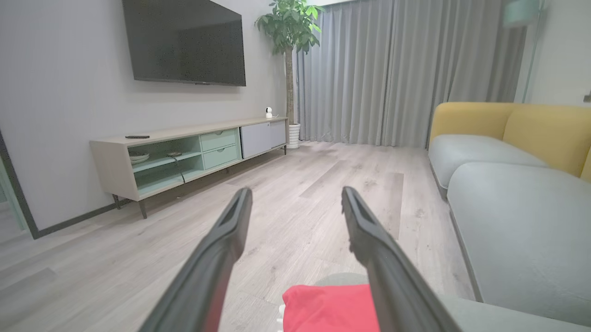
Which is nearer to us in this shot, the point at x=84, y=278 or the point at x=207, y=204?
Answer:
That's the point at x=84, y=278.
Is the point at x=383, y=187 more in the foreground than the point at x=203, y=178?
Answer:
yes
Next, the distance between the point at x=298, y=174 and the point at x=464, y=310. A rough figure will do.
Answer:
Close to 1.9 meters.
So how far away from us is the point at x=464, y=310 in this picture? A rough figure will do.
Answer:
0.4 meters or so.
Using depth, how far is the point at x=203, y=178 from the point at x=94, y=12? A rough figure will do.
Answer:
1.4 meters or so.
